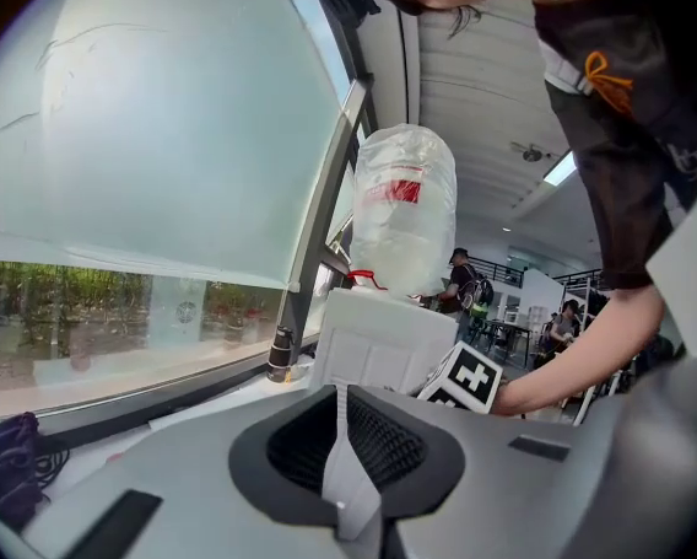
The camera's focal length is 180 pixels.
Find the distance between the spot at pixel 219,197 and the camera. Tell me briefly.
Maybe 19.3 inches.
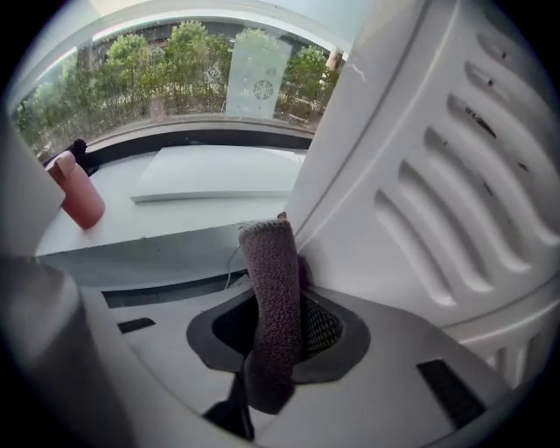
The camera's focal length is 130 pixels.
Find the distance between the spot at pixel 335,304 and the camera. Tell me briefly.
Maybe 2.8 inches.
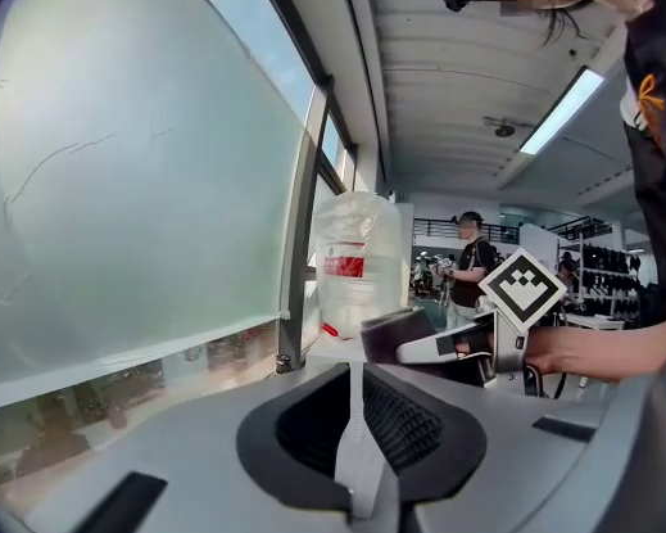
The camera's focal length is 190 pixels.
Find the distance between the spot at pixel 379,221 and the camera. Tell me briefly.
Maybe 21.2 inches.
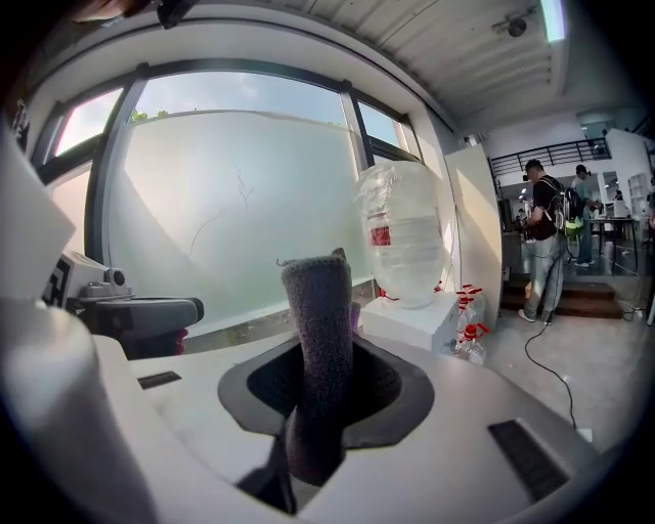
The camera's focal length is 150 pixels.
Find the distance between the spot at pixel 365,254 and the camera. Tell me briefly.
Maybe 45.3 inches.
